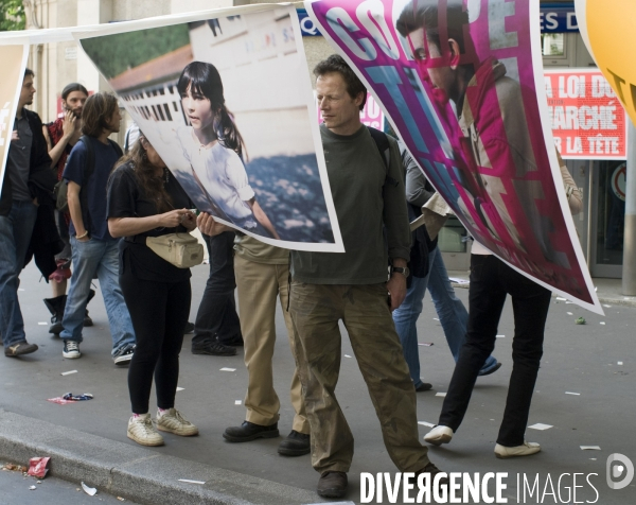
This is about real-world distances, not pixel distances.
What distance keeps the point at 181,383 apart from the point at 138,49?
3.13 meters

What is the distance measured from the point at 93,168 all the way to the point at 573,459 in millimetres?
4121

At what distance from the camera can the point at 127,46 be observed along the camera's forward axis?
3826 mm

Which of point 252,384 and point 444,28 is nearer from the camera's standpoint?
point 444,28

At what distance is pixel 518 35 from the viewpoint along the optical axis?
2707mm

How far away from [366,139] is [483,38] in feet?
4.51

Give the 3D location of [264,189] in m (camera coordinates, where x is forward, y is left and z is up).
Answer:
(3.71, 0.21, 0.25)

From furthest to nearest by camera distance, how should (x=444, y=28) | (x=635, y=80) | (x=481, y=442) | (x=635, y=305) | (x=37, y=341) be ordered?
(x=635, y=305) > (x=37, y=341) > (x=481, y=442) > (x=444, y=28) > (x=635, y=80)

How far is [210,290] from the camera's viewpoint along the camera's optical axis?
7215 millimetres

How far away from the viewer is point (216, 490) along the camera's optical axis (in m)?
4.29

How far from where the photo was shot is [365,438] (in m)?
5.10

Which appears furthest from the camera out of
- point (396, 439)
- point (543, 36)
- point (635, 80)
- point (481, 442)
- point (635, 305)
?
point (543, 36)

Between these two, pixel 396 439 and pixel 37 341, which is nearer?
pixel 396 439

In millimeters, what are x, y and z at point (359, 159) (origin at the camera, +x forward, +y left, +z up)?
(4129, -187, 413)

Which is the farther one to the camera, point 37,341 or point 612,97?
point 612,97

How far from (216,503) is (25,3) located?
18249 millimetres

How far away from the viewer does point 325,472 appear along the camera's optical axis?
13.9 ft

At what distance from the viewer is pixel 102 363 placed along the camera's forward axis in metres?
7.04

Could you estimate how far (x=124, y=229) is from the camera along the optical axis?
4.87m

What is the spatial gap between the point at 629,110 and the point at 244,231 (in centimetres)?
188

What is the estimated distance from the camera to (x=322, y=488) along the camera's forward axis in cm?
418

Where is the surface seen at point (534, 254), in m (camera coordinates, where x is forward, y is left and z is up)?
(3.25, -0.76, -0.01)

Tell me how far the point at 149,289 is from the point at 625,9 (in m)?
3.05
